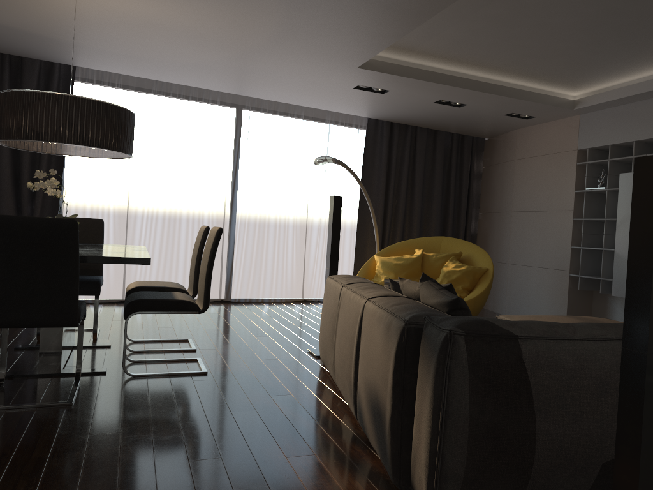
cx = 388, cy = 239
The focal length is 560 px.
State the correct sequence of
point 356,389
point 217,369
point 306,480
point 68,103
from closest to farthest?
point 306,480
point 356,389
point 68,103
point 217,369

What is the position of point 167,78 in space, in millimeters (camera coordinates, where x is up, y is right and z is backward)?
(1718, -2352, -5980)

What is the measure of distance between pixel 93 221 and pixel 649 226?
15.1ft

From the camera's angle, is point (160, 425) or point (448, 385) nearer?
point (448, 385)

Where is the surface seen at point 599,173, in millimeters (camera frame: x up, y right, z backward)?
(752, 2405, -6375)

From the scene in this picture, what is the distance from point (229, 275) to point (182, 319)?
4.71ft

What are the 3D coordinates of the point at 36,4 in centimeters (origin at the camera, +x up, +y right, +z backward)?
(171, -257, -409)

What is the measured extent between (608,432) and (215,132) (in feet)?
19.9

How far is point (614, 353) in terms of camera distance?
79.8 inches

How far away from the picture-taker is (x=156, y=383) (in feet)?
11.2

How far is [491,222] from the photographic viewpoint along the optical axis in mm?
8095

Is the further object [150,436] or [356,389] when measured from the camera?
[356,389]

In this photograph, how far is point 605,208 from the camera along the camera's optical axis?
6.02 m

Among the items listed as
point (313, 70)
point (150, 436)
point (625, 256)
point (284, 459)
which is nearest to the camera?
point (284, 459)

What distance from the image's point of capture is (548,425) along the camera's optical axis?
1.92 meters

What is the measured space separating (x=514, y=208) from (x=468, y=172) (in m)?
1.14

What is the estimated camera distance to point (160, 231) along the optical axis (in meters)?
6.60

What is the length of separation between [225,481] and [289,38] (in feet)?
11.3

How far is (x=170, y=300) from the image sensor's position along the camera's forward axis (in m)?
3.56

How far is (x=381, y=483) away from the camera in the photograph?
2229 mm

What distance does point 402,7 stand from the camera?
12.3ft

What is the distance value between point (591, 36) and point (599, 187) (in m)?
2.09

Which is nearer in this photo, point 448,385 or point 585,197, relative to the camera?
point 448,385
